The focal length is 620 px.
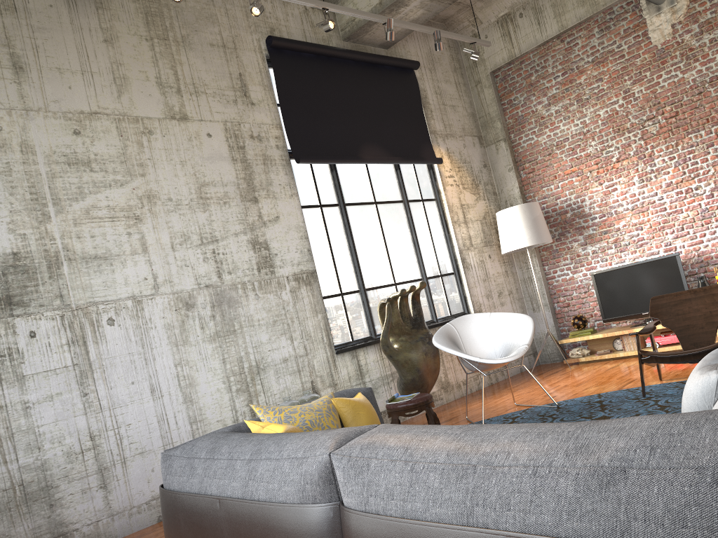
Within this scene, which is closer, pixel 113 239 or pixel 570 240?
pixel 113 239

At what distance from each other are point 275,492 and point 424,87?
7469 mm

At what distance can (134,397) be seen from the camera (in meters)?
5.15

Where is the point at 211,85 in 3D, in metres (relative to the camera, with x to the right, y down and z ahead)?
(-1.49, -2.06, 6.29)

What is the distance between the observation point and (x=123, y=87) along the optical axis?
5.65m

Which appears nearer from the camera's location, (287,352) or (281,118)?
(287,352)

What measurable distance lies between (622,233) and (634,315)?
1.11 m

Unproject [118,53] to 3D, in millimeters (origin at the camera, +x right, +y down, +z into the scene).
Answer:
(-2203, -2155, 5683)

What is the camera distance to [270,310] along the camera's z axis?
20.4 ft

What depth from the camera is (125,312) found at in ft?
17.2

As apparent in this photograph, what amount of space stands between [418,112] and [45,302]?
5.41 meters

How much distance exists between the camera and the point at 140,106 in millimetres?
5728

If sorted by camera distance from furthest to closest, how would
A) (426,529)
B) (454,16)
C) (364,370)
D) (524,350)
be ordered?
(454,16)
(364,370)
(524,350)
(426,529)

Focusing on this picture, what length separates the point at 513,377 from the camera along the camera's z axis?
8.52m

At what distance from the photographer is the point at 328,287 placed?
6914mm

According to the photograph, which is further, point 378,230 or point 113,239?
point 378,230

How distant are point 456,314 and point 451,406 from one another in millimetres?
1433

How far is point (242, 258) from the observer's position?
241 inches

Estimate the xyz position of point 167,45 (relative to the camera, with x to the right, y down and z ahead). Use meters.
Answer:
(-1.87, -2.37, 6.04)

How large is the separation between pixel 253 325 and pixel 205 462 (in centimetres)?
344

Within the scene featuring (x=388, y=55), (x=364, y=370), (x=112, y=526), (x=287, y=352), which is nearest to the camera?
(x=112, y=526)

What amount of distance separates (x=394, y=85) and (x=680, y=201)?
152 inches

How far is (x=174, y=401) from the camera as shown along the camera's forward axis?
5.38 meters
